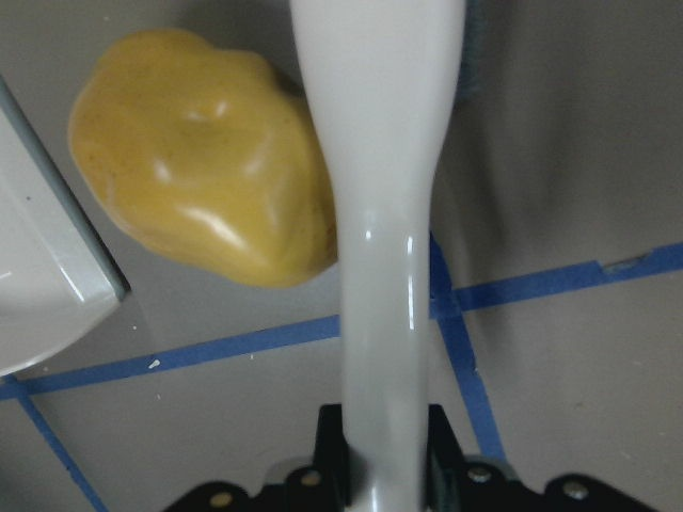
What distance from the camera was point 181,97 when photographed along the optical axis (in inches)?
5.24

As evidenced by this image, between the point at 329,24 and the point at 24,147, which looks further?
the point at 24,147

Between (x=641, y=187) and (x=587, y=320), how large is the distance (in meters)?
0.051

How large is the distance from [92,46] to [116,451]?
0.210 meters

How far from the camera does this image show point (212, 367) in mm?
229

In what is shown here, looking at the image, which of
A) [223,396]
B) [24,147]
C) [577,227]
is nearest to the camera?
[577,227]

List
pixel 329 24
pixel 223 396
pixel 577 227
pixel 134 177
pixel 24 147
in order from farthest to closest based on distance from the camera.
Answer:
1. pixel 223 396
2. pixel 24 147
3. pixel 577 227
4. pixel 134 177
5. pixel 329 24

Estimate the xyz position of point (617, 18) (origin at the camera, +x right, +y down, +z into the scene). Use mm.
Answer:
(77, -67, 138)

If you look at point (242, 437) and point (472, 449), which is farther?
point (242, 437)

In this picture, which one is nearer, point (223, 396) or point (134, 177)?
point (134, 177)

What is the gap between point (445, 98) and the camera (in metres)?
0.119

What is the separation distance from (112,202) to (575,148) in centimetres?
14.1

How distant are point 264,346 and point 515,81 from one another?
143 mm

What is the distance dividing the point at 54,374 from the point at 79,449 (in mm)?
53

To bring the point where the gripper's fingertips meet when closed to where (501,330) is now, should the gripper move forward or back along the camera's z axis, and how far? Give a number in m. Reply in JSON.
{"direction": "forward", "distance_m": 0.027}

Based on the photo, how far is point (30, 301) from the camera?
229mm

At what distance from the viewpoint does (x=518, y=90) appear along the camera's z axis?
0.151 m

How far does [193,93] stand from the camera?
0.131m

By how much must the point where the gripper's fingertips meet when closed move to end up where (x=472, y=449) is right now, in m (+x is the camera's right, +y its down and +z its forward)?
(0.044, 0.026, 0.055)

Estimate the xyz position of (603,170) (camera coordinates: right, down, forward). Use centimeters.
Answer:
(8.2, -2.8, 15.5)

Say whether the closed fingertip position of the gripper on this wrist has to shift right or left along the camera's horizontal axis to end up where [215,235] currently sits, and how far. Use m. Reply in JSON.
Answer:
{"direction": "left", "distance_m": 0.047}

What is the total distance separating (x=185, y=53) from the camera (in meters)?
0.136

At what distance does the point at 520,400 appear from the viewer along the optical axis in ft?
0.653

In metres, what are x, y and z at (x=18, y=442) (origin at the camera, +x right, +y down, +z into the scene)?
(-0.192, 0.109, 0.291)

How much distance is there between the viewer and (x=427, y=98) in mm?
116

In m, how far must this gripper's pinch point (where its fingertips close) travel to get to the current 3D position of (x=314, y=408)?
0.071
